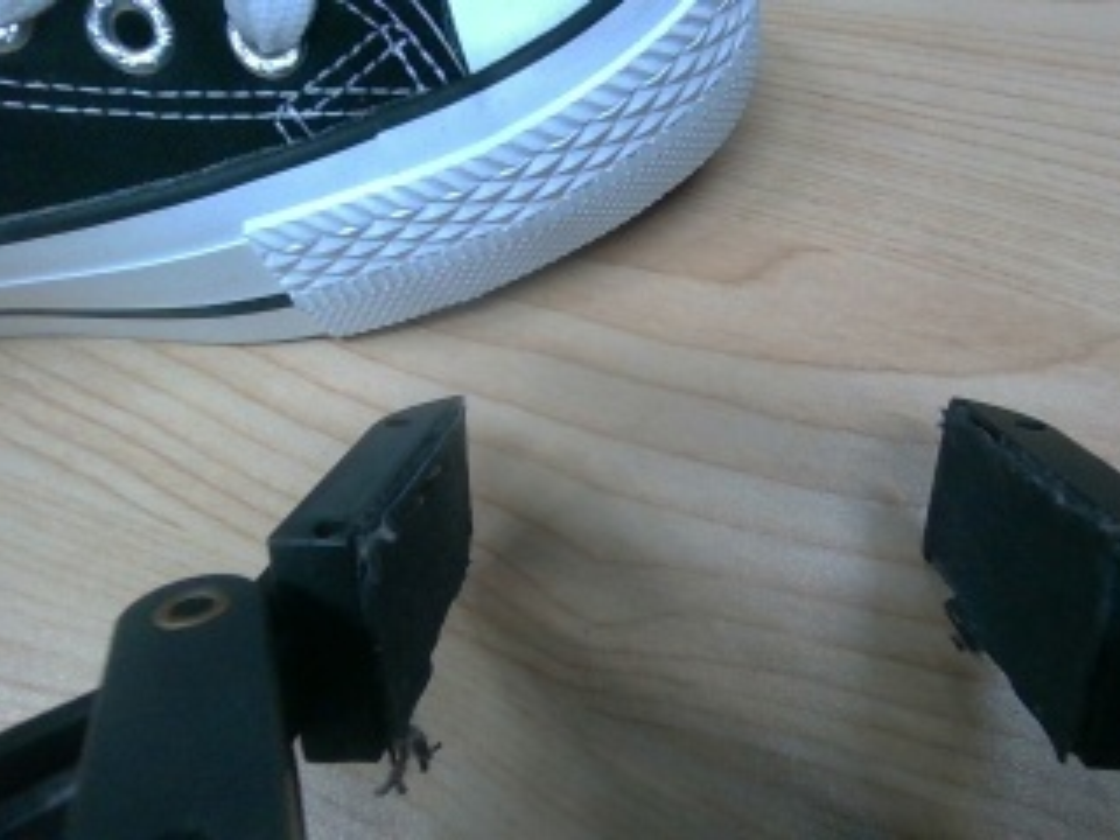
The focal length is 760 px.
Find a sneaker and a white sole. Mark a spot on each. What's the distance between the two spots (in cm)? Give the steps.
Sneaker: pixel (257, 169), depth ≈ 10.3 cm
White sole: pixel (383, 232), depth ≈ 10.9 cm
Difference across the image ≈ 1.7 cm
Depth difference = 10.9 - 10.3 = 0.6 cm
Total distance = √(difference across the image² + depth difference²) = √(1.7² + 0.6²) = 1.8 cm
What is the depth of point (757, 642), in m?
0.102
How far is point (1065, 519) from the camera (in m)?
0.068
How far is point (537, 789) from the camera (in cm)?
9.5
